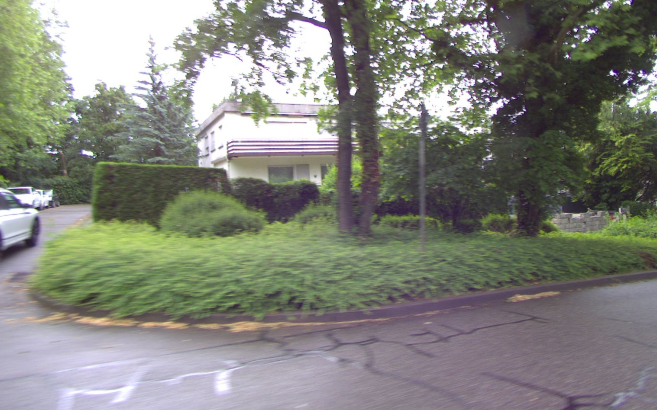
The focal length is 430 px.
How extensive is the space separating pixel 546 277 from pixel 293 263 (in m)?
5.32

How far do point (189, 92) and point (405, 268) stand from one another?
8.92 metres

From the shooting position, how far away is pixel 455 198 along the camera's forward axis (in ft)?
39.6

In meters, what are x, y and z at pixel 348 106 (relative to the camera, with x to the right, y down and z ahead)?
(0.40, -1.87, 8.36)

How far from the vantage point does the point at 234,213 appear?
10317mm

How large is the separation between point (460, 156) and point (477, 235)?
383 centimetres

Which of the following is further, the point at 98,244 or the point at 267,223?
the point at 267,223

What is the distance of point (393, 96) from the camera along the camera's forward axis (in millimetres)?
12954

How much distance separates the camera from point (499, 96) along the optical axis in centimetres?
1316

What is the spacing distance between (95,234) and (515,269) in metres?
8.38

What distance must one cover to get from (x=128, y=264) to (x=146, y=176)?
7.69m

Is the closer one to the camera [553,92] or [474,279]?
[474,279]

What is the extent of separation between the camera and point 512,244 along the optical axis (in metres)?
8.69

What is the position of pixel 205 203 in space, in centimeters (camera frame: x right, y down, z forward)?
(-330, -5, 1127)

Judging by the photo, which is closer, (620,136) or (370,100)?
(370,100)

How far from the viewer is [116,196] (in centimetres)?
1258

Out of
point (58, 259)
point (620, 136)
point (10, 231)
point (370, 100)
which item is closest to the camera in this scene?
point (58, 259)

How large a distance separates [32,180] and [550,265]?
48052 millimetres

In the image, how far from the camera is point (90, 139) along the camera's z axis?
4384 centimetres

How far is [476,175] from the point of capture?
10.9 metres

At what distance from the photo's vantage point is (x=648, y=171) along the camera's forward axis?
24.8 metres

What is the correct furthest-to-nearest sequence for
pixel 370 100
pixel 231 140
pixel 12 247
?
pixel 231 140 → pixel 12 247 → pixel 370 100

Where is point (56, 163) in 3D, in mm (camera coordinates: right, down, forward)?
(-32996, -4800, 50559)
